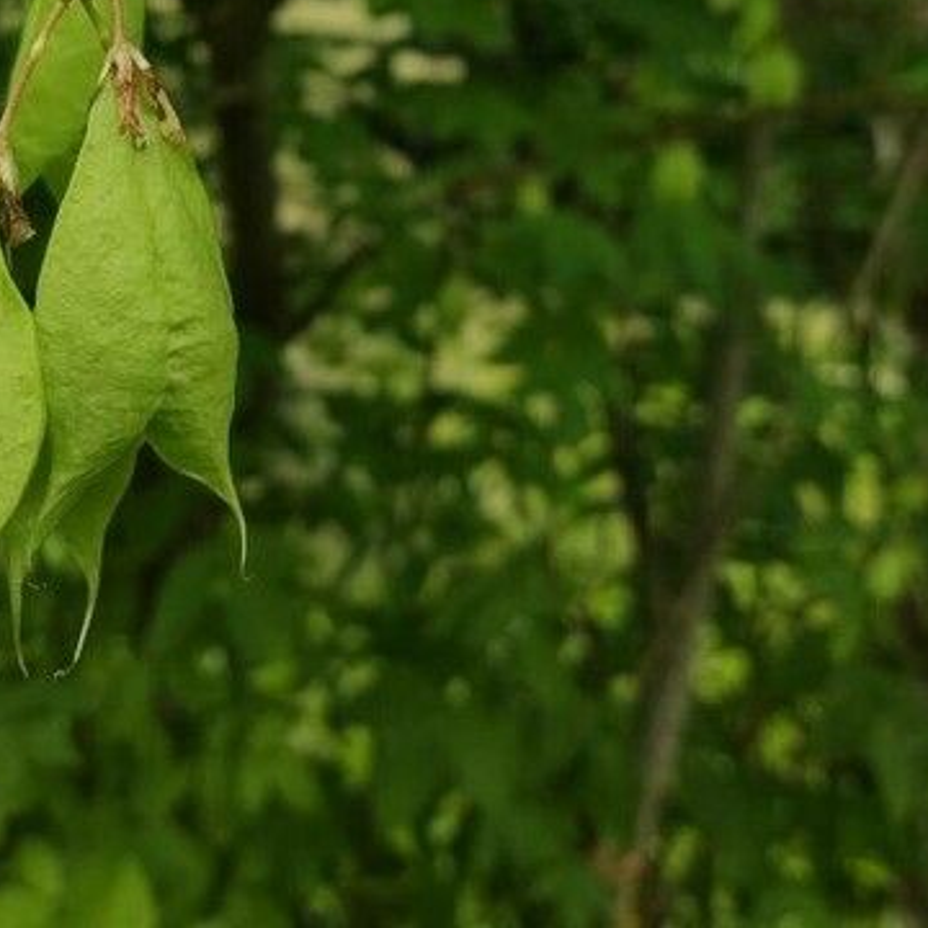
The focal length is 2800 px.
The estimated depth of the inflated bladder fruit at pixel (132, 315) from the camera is 26.0 cm.
